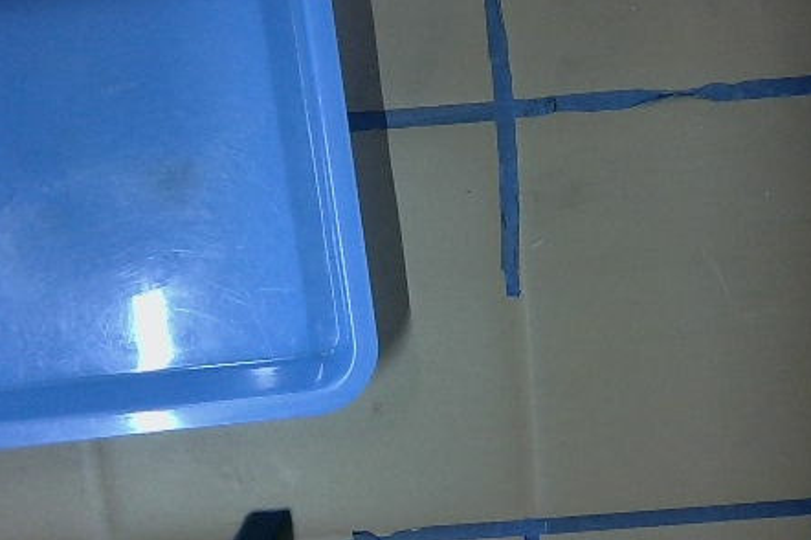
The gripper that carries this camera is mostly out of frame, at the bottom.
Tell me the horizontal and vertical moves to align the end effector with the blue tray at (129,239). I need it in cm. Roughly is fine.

21 to the left; 1 up

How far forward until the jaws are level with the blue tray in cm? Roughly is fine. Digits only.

31

